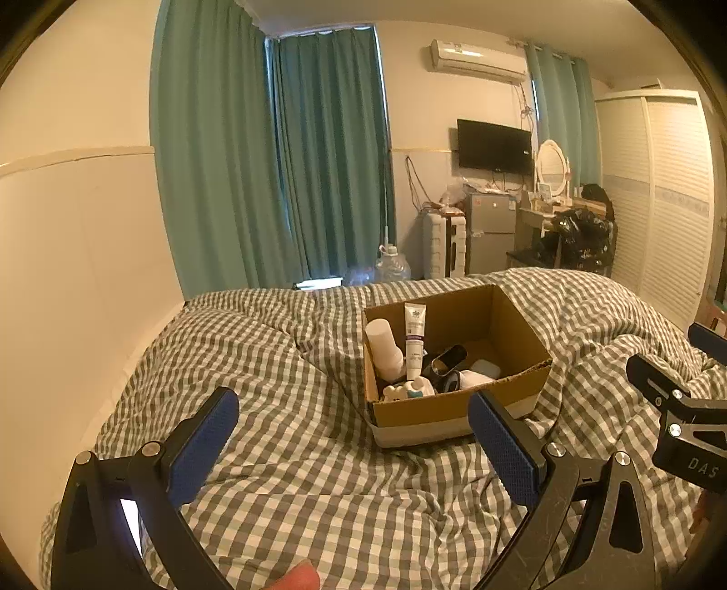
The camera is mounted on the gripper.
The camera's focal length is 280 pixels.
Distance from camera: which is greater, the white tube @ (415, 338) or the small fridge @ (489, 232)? The small fridge
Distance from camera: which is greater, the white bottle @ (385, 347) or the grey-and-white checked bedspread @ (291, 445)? The white bottle
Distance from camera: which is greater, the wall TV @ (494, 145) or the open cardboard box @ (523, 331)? The wall TV
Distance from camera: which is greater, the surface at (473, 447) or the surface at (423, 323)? The surface at (423, 323)
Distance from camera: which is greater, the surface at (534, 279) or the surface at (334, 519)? The surface at (534, 279)
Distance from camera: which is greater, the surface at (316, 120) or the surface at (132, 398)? The surface at (316, 120)
